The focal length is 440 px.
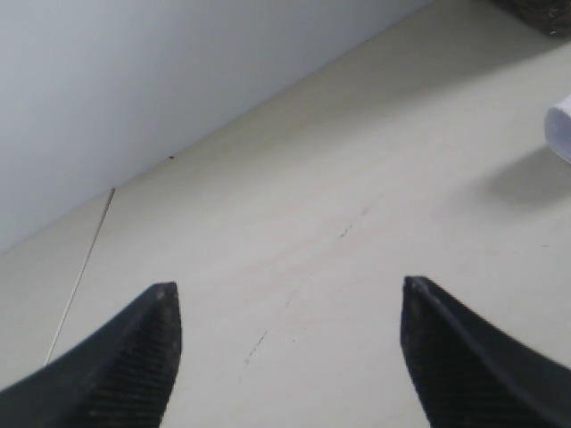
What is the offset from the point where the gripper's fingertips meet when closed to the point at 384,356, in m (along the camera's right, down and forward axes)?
(0.061, 0.070, 0.159)

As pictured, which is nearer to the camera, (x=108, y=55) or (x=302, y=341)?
(x=302, y=341)

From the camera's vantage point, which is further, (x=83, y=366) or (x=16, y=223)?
(x=16, y=223)

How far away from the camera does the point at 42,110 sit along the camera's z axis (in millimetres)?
634

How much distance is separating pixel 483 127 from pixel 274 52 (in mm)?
338

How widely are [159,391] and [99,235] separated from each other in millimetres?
585

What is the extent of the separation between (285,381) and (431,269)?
4.96 inches

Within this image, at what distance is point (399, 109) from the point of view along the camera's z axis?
1.533 feet

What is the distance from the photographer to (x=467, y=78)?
0.44m

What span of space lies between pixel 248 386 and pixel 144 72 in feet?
1.52

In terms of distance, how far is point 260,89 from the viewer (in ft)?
2.16

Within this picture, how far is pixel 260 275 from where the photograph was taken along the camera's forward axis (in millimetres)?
393

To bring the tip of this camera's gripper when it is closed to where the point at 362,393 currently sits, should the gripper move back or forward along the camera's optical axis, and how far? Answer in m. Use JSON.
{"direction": "forward", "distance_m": 0.149}

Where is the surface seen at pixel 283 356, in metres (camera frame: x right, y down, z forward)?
(0.000, 0.117, 0.318)

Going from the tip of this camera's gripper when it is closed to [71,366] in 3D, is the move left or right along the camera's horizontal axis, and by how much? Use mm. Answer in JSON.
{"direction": "left", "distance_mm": 39}

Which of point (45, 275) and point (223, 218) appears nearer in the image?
point (223, 218)

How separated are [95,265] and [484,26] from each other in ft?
1.82

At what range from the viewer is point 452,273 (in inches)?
11.60

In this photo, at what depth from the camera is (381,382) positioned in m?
0.27

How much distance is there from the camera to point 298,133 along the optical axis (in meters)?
0.55

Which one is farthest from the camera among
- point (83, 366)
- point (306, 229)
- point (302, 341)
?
point (306, 229)

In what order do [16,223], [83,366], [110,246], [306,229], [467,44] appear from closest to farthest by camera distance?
[83,366], [306,229], [467,44], [110,246], [16,223]

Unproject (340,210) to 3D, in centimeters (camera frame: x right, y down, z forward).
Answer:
(5.1, 1.5, 39.9)

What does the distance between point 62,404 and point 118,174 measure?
0.70m

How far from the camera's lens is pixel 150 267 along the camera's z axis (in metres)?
0.50

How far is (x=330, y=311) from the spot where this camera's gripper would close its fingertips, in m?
0.21

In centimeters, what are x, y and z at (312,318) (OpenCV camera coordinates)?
(2.1, 9.3, 32.8)
